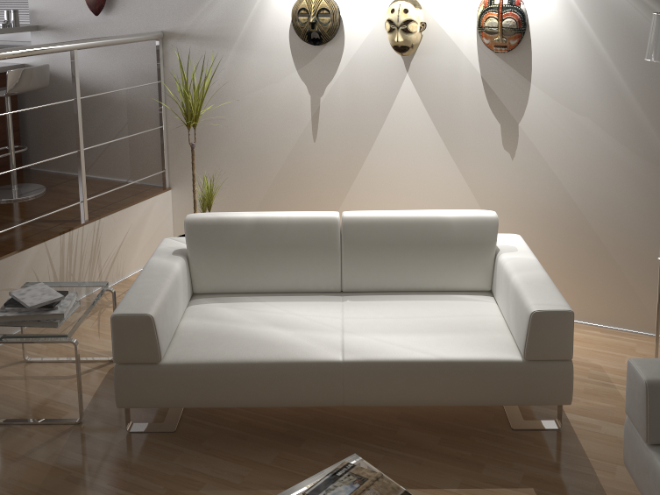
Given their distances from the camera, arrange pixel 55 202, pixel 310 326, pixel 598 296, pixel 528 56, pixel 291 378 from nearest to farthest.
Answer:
pixel 291 378
pixel 310 326
pixel 528 56
pixel 598 296
pixel 55 202

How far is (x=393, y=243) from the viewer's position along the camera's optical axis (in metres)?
3.60

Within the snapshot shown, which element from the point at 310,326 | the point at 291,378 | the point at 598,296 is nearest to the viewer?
the point at 291,378

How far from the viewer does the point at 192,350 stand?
3.17 m

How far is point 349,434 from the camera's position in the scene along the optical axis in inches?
131

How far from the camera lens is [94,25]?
504cm

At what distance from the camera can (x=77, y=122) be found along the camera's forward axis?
4.31m

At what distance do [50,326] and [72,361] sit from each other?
62cm

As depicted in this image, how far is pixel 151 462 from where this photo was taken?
3.18m

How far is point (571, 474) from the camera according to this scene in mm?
3071

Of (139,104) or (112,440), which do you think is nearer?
(112,440)

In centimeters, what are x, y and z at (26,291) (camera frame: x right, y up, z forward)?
(-132, -18, 346)

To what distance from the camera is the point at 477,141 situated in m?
4.14

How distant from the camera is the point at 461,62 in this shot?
4029 millimetres

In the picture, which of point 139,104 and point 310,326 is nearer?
point 310,326

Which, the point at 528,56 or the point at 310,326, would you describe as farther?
the point at 528,56

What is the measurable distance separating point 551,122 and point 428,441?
1719 millimetres

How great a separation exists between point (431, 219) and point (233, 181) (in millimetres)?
1739

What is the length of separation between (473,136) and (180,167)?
2003mm

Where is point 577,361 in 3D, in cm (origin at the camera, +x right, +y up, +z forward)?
(118, -53, 385)

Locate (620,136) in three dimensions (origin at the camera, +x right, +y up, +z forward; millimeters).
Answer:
(1452, 550, 3809)

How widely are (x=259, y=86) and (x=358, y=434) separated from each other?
7.28 feet

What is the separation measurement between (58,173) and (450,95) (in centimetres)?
301
